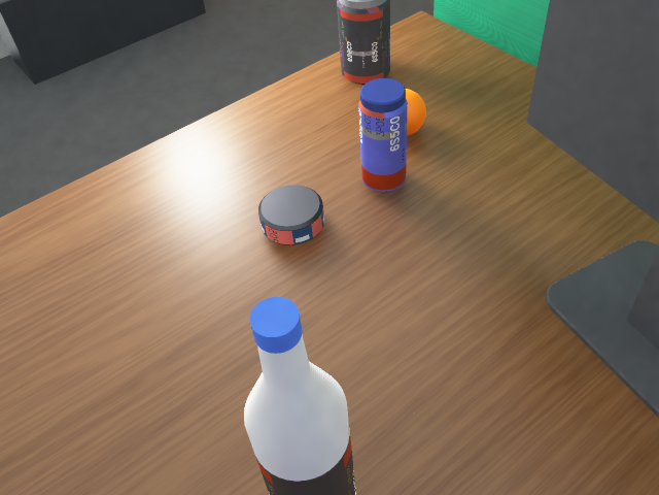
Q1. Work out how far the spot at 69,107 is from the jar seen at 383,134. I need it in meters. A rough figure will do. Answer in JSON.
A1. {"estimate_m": 1.68}

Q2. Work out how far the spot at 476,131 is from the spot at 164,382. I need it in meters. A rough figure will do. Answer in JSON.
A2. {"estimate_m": 0.58}

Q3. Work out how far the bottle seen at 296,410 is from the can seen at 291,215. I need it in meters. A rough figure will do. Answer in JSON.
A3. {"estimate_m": 0.42}

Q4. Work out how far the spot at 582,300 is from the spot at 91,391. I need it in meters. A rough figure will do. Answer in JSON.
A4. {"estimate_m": 0.56}

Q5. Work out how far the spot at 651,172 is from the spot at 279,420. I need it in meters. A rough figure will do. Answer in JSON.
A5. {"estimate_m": 0.44}

